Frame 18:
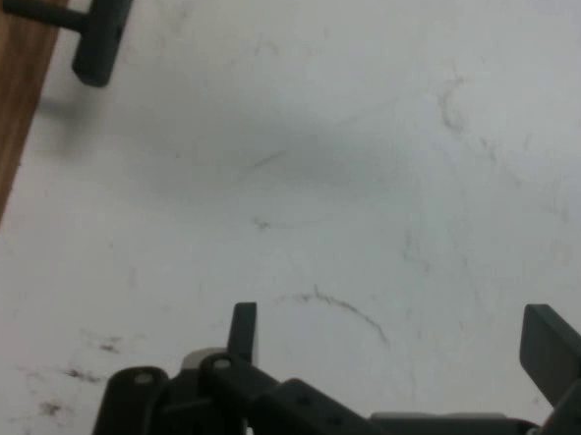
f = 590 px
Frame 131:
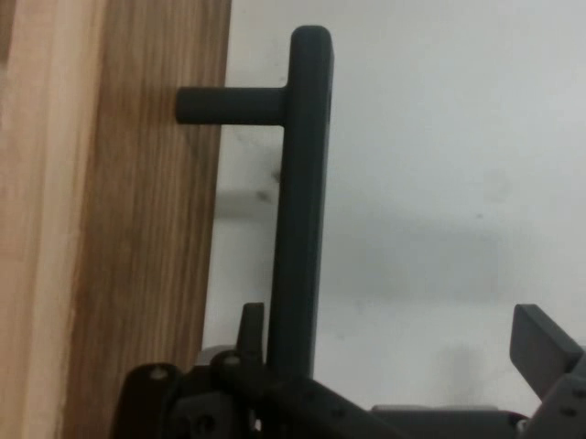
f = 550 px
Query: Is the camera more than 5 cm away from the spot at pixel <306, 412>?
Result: Yes
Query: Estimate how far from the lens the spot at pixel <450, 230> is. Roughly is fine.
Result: The depth is 24 cm.
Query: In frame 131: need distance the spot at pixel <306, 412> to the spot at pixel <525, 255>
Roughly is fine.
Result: Around 16 cm, point to point.
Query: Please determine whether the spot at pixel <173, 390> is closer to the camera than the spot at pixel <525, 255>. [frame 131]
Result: Yes
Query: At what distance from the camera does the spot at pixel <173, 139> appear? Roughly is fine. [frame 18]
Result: It's roughly 34 cm from the lens.
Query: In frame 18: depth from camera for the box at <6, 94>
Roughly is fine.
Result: Close to 30 cm.
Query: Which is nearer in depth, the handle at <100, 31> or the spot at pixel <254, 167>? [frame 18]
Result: It looks like the handle at <100, 31> is nearer.
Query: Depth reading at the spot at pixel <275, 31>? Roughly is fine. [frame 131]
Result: It's roughly 27 cm from the lens.
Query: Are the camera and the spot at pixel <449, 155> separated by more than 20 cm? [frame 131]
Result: Yes
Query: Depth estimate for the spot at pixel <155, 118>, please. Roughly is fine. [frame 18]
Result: The spot at pixel <155, 118> sits about 34 cm away.
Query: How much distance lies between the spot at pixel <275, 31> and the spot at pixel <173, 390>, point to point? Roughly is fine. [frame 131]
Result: That's roughly 20 cm.
